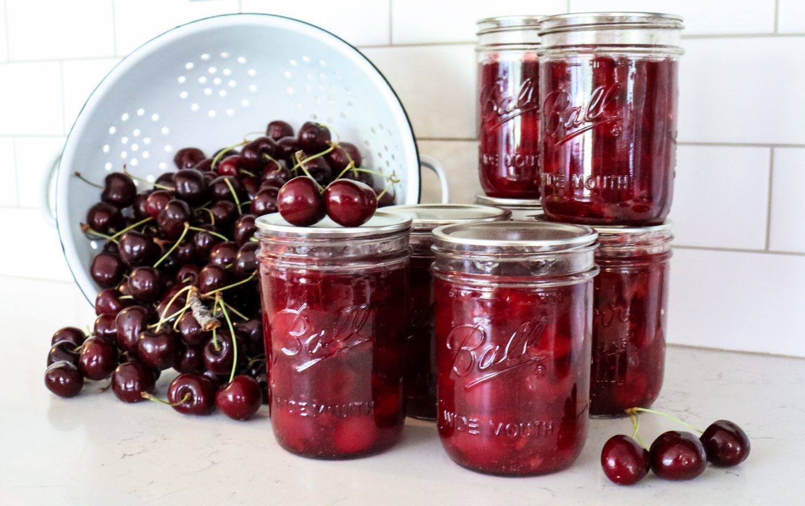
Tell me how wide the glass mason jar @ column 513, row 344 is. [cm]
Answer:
7.6
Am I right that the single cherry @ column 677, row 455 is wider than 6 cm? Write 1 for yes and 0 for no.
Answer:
0
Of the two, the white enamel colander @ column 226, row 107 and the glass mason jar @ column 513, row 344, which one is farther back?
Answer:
white enamel colander
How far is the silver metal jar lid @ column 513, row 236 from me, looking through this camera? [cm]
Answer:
60.9
